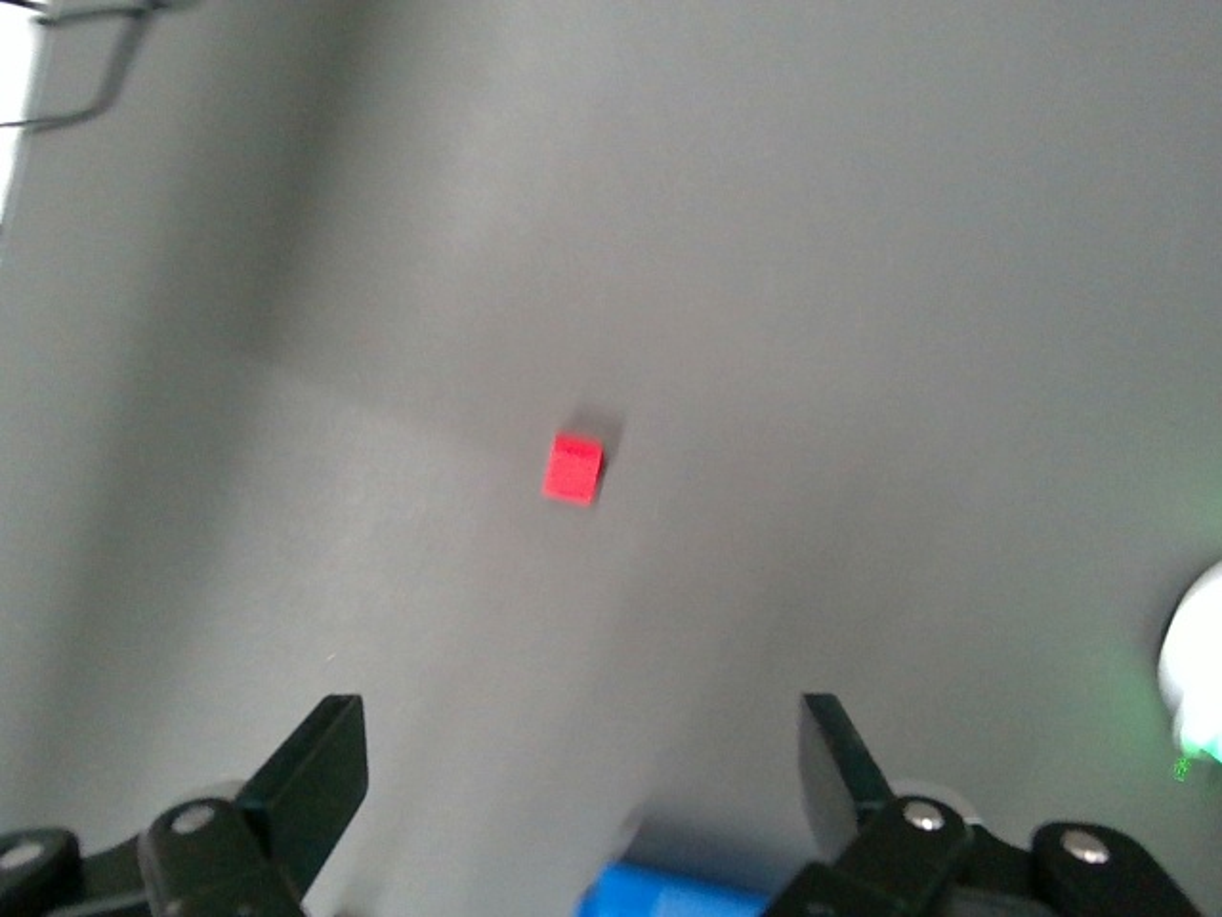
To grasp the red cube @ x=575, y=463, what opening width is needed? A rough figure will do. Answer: approximately 4 centimeters
